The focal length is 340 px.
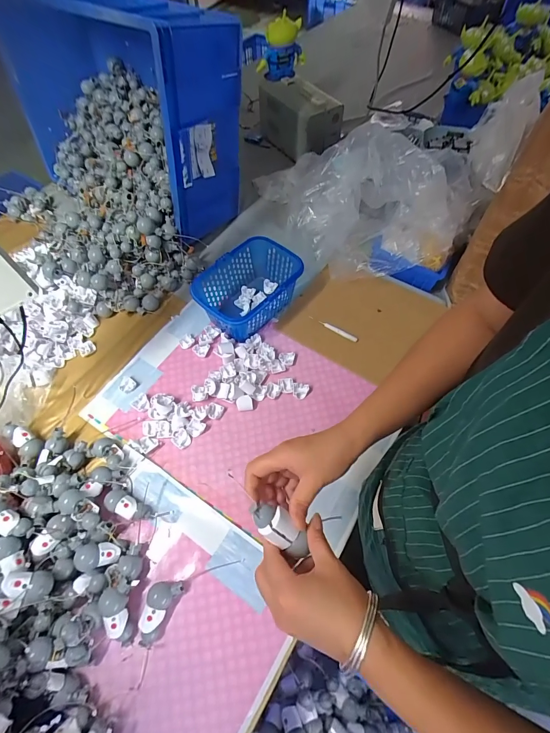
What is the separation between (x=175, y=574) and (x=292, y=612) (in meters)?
0.34

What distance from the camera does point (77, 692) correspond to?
456 mm

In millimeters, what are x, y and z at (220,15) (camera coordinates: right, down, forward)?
(-92, -590, 576)

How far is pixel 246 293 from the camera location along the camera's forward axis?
0.82 metres

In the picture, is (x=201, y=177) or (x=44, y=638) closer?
(x=44, y=638)

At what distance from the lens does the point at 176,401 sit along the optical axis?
678mm

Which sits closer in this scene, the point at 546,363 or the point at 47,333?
the point at 546,363

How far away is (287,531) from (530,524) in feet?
0.69

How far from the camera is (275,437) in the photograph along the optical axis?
654mm

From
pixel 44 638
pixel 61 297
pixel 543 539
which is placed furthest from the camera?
pixel 61 297

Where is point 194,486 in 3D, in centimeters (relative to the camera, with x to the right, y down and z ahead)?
(-14.3, 21.3, 61.0)

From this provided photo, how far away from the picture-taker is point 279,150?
111.8 cm

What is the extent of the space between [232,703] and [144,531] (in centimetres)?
26.7

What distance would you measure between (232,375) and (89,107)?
0.79m

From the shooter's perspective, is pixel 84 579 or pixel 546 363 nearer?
pixel 546 363

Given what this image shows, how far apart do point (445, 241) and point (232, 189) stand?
53.0 centimetres

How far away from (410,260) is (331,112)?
54.5 centimetres

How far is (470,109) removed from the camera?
1.06m

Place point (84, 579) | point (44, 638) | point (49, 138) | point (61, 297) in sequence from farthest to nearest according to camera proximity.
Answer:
point (49, 138) → point (61, 297) → point (84, 579) → point (44, 638)

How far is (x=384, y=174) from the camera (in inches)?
30.33

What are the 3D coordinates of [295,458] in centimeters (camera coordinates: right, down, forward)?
(2.3, 10.0, 37.2)

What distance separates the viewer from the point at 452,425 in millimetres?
301

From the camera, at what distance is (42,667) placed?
44.4 centimetres
